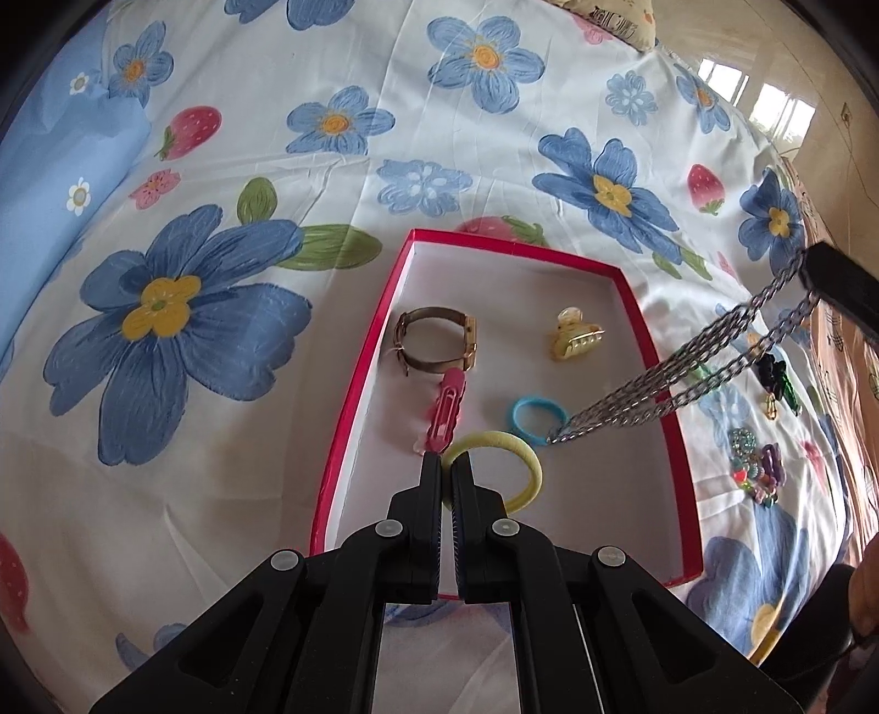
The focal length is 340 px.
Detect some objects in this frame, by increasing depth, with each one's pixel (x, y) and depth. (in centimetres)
- white box with red rim: [630, 489], 19.1 cm
- pink hair clip: [444, 415], 20.1 cm
- blue hair tie: [550, 406], 22.1 cm
- wristwatch: [467, 360], 22.3 cm
- yellow claw clip: [573, 337], 23.5 cm

